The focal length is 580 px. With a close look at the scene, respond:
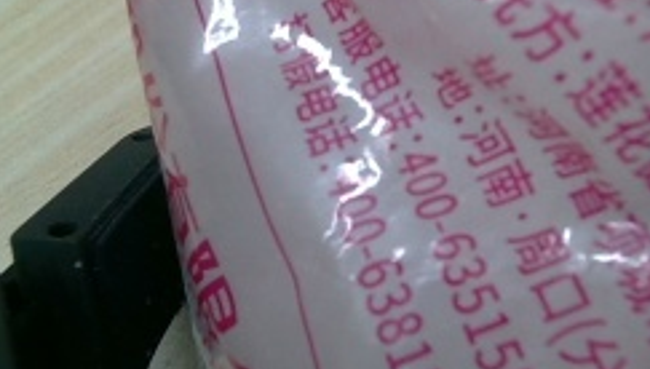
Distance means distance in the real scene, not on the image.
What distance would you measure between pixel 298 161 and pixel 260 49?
0.014m

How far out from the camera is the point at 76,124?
11.6cm

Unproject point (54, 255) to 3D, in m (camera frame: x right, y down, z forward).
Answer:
(-0.029, 0.008, 0.067)

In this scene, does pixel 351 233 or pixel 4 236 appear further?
pixel 4 236

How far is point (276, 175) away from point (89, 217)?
0.081ft

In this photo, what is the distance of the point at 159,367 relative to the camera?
9.6cm

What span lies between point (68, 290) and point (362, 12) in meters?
0.045

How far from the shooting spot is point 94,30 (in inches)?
4.92

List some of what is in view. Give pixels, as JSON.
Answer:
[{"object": "bag", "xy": [573, 102]}]

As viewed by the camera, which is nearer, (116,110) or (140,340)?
(140,340)

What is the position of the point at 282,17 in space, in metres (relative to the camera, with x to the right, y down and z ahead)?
(-0.005, -0.019, 0.066)

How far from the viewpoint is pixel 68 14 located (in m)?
0.127

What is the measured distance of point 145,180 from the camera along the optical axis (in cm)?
7.9

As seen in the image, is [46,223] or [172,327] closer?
[46,223]

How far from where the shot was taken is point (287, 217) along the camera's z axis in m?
0.060

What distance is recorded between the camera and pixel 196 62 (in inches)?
2.67

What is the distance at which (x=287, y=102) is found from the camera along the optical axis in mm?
63
